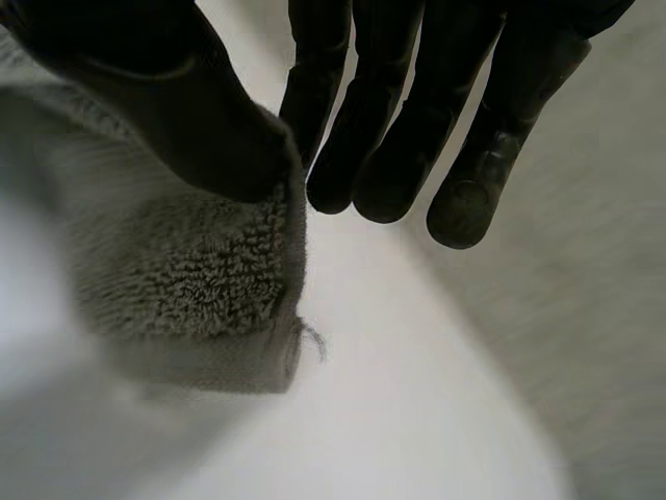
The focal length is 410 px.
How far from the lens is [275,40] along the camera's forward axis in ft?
2.384

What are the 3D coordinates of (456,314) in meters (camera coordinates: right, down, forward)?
(0.200, 0.106, 0.645)

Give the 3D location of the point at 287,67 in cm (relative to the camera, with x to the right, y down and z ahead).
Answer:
(-7.3, -31.7, 72.2)

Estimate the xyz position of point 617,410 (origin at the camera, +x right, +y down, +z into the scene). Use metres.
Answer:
(0.398, 0.227, 0.560)

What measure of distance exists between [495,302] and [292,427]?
42.0 cm

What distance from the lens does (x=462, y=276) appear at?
0.633 meters

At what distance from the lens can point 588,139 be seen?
53.4cm

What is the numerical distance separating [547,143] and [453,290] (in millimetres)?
249

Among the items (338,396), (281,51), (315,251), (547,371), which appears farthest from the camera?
(281,51)

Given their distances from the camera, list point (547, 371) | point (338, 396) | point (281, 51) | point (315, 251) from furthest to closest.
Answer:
1. point (281, 51)
2. point (547, 371)
3. point (315, 251)
4. point (338, 396)

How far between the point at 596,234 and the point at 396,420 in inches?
14.76

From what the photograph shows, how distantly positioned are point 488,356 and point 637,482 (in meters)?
0.247

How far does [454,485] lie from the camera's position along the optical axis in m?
0.404

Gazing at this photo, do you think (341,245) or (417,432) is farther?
(341,245)

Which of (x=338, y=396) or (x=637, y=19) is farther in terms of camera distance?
(x=637, y=19)

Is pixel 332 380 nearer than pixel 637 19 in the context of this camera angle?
Yes

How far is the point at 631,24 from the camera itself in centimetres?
49.8

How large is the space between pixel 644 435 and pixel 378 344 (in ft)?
1.352

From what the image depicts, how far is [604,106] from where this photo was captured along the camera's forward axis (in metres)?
0.522

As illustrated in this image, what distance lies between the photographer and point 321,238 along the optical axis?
0.498 metres

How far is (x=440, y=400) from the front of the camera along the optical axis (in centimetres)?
48.1

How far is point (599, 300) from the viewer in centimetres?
55.2
